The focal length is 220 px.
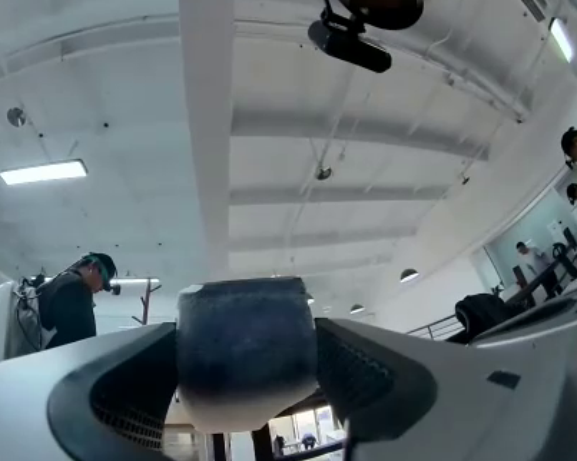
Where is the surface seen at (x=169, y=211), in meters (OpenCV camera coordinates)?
(-2.151, -0.347, 3.540)

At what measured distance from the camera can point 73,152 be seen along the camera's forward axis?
199.8 centimetres

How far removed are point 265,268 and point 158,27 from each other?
5.675 metres

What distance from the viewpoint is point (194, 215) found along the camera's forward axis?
3787mm

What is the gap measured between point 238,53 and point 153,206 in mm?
2839

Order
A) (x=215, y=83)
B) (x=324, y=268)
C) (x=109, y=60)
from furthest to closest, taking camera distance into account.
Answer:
(x=324, y=268)
(x=109, y=60)
(x=215, y=83)

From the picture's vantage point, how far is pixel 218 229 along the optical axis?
1679 mm

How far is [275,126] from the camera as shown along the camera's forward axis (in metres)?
2.635

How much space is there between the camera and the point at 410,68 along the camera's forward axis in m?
2.183

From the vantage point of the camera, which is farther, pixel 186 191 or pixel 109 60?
pixel 186 191

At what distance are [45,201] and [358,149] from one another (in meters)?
5.642

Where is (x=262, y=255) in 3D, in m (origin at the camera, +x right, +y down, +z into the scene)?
(-0.641, 0.640, 5.437)

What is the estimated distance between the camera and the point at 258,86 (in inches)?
84.49

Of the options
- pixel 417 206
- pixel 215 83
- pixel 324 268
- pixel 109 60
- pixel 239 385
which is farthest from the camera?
pixel 324 268

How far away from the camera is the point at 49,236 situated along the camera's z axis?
10.104 feet

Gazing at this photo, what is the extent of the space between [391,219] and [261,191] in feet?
12.129

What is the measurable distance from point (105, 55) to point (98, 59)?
0.327 ft

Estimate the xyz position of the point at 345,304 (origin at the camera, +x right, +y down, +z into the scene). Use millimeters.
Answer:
(2308, 2903, 8444)

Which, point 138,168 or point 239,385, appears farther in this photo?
point 138,168

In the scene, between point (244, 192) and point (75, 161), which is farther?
point (244, 192)

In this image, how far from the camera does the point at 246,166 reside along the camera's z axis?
3.214 meters

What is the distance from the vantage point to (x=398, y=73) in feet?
7.636

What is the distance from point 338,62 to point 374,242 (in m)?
5.154
